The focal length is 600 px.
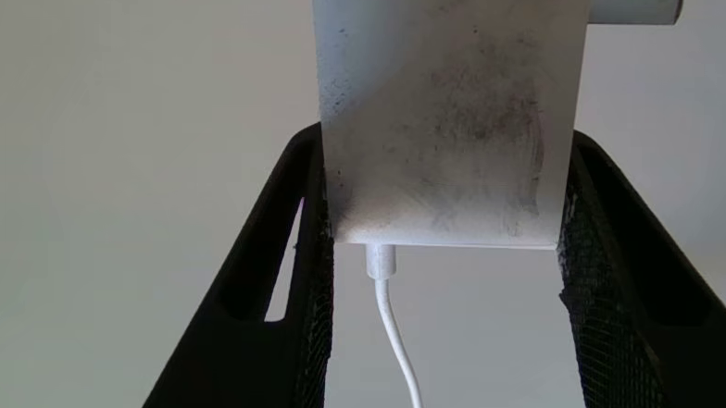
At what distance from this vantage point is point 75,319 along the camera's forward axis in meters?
0.455

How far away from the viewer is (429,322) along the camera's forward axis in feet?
1.315

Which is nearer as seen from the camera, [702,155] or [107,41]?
[107,41]

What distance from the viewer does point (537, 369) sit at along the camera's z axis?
0.417 metres

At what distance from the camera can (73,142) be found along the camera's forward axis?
15.02 inches

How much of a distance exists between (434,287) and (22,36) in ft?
0.975

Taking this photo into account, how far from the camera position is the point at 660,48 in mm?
421

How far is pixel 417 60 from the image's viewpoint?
0.372 feet

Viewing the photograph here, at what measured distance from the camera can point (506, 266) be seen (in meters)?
0.410

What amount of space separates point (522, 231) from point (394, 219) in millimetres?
27

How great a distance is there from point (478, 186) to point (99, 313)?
1.310 ft

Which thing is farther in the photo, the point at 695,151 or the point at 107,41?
the point at 695,151

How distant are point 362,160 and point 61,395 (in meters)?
0.452

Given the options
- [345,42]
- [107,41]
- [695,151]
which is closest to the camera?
[345,42]

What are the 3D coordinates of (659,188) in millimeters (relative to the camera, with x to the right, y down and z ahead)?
(213, -11, 427)

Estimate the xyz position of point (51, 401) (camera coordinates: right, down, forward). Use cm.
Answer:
(-23.9, 15.1, 48.3)

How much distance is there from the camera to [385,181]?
12.3 cm

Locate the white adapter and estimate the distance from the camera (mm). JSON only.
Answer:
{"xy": [449, 85], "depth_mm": 115}
